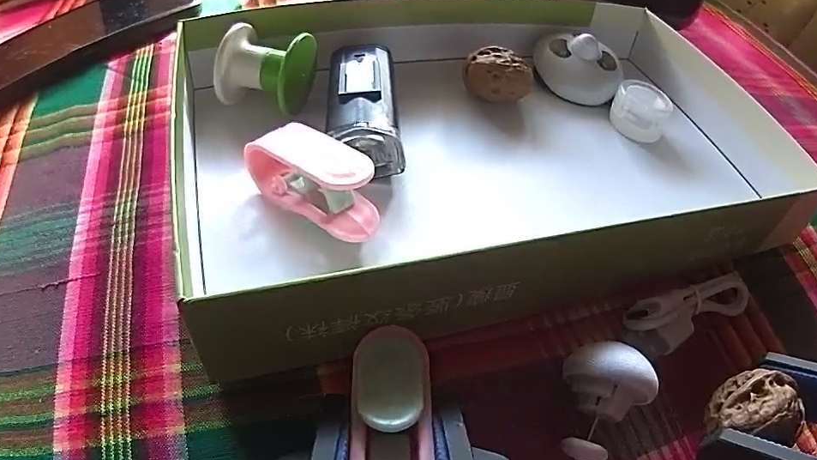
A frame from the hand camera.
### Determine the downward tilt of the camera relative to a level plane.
Approximately 46°

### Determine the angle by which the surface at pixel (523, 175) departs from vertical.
Approximately 89°

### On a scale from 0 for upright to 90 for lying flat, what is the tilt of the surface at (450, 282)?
Approximately 2°

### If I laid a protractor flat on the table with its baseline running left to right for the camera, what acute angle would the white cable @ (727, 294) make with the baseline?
Approximately 15°

